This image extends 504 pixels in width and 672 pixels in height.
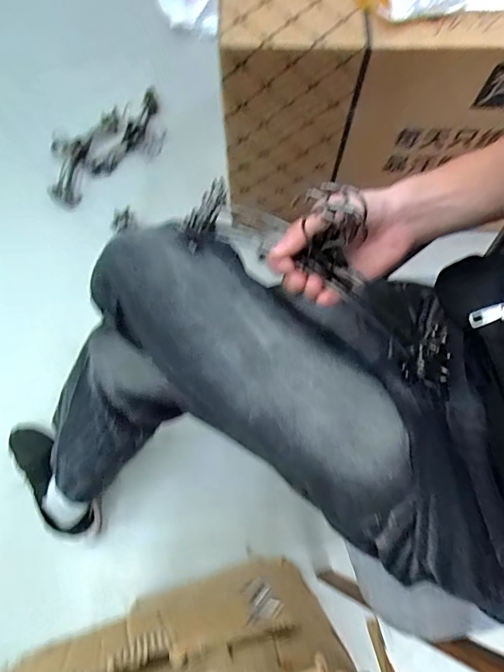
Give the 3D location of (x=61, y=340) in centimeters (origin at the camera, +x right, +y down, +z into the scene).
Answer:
(-72.5, 1.9, 159.3)

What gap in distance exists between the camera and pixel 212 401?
41.5 centimetres

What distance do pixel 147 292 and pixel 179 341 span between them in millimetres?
65

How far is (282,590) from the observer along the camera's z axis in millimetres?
723

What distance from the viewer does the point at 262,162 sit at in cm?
84.2

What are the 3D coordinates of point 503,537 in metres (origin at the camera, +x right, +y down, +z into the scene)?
(0.205, 0.165, 0.344)

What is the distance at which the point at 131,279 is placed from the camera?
1.433 ft

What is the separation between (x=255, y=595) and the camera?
302 mm

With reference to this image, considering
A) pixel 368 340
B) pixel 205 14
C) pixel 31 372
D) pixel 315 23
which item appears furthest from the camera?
pixel 31 372

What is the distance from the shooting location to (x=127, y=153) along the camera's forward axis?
1.121 meters

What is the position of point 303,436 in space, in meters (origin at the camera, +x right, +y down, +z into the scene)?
(0.046, 0.090, 0.374)

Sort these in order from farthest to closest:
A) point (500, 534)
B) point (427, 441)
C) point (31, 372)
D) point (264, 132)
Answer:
point (31, 372), point (264, 132), point (427, 441), point (500, 534)

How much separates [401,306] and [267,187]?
0.548m

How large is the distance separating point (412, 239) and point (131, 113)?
3.347 feet

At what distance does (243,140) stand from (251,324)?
516 mm

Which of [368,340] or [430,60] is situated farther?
[430,60]

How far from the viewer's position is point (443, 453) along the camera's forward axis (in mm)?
391

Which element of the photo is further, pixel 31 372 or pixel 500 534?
pixel 31 372

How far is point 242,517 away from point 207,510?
7.9 cm

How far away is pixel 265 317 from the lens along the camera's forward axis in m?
0.403

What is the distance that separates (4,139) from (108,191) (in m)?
0.274

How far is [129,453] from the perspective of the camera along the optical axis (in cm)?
66.8

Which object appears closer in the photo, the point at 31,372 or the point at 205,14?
the point at 205,14
